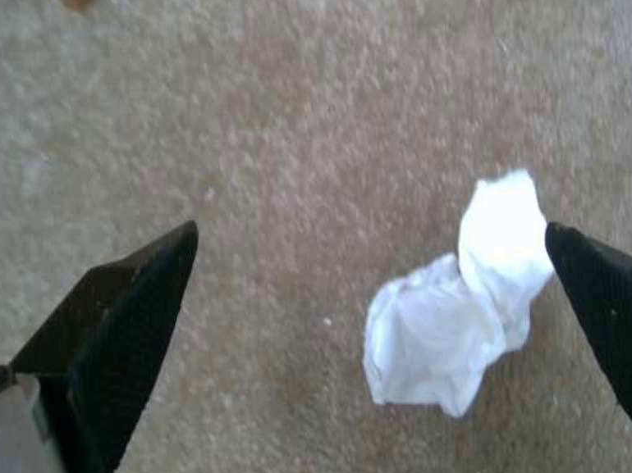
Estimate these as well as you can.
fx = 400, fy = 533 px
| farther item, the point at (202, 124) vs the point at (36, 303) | point at (202, 124) |
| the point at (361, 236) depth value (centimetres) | 20.6 |
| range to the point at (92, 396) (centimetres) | 7.4 |
